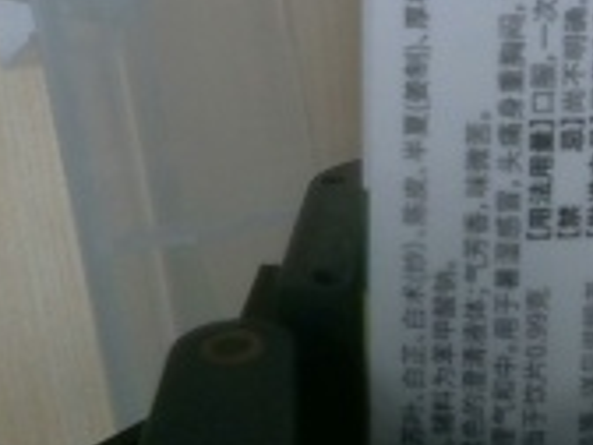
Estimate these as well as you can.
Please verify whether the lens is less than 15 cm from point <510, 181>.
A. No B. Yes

B

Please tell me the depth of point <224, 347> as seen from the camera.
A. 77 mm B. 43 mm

A

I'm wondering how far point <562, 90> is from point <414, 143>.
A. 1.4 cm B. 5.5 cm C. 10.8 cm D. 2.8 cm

A

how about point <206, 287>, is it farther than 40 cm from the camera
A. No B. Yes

A

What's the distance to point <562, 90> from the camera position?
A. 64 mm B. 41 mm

A

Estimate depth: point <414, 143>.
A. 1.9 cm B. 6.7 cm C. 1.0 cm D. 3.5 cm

B

